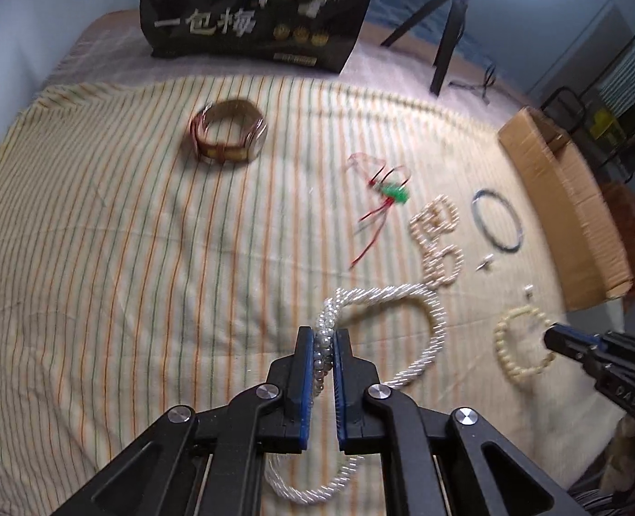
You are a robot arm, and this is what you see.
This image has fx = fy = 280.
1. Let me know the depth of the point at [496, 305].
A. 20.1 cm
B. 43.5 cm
A.
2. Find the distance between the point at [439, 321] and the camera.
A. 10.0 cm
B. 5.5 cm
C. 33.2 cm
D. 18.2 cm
D.
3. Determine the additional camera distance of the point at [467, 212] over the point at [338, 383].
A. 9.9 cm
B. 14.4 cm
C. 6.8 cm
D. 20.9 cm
B.
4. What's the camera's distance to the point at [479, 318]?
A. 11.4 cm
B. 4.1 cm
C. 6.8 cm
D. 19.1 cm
D.
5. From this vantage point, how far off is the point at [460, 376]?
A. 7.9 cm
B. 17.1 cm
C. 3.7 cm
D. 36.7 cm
B.
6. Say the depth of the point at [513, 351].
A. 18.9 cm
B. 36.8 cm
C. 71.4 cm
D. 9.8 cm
A.
